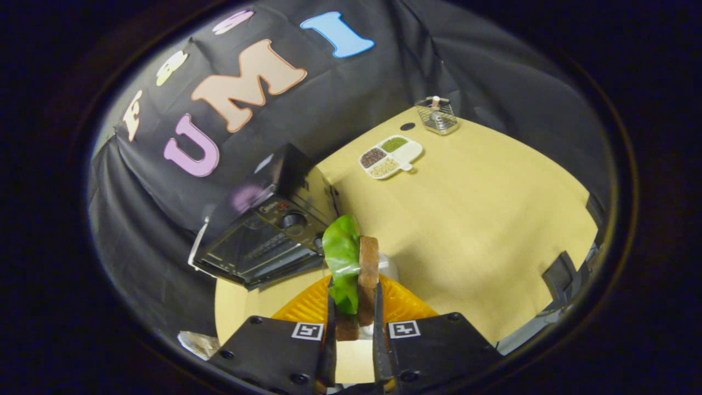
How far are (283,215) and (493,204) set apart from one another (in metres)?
0.33

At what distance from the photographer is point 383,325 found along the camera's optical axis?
6.7 centimetres

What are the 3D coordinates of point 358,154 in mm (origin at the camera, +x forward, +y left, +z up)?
(567, -12, 187)

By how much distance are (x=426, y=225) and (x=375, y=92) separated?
601 mm

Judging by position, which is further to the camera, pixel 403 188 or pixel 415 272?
pixel 403 188

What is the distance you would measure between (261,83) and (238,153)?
0.34 m

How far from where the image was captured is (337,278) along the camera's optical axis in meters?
0.11

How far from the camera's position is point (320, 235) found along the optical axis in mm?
288

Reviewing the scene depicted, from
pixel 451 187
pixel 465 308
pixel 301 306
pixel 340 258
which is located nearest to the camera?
pixel 301 306

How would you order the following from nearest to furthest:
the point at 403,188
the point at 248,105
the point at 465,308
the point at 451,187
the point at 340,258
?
the point at 340,258 → the point at 465,308 → the point at 451,187 → the point at 403,188 → the point at 248,105

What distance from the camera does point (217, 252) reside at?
33.1 cm

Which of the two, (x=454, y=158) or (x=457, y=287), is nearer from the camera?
(x=457, y=287)

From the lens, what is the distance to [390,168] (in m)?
0.42

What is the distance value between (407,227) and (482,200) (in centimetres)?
14.7

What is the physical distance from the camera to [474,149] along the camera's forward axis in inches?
12.86

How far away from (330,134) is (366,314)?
694mm

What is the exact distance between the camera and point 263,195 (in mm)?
222

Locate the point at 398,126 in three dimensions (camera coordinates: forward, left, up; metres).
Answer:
(0.569, -0.153, 0.318)

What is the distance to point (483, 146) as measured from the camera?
316 mm

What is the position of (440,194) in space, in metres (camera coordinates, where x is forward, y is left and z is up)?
(0.311, -0.159, 0.022)

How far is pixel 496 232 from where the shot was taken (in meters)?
0.20

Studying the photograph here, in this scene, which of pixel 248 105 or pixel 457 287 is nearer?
pixel 457 287

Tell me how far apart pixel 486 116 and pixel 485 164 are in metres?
0.63
